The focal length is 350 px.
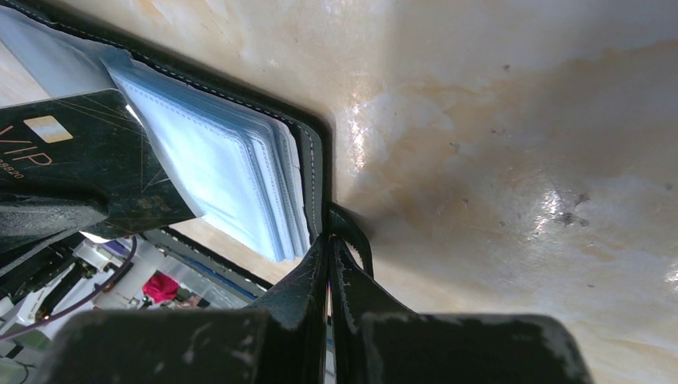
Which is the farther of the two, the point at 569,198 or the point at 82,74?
the point at 82,74

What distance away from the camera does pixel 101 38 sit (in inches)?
4.38

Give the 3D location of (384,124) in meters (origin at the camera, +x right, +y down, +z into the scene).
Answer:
(0.010, -0.016, 0.081)

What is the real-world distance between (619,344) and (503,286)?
35mm

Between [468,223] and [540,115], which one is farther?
[468,223]

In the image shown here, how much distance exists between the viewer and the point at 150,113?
11.4 cm

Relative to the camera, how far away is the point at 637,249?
71 millimetres

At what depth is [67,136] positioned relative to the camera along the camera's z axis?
0.125 metres

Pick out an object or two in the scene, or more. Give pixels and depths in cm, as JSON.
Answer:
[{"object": "black credit card", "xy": [87, 159], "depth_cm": 13.4}]

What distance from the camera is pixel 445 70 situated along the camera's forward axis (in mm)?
62

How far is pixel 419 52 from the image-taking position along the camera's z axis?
2.44 inches

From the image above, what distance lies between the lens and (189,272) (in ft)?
1.774

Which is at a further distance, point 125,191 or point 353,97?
point 125,191

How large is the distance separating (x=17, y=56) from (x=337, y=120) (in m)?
0.144

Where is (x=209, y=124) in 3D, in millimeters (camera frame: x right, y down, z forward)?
(-37, -20, 98)

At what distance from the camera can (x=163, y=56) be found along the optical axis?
10.5 centimetres

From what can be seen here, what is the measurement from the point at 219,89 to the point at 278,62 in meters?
0.026

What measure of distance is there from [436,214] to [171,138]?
9.3 cm
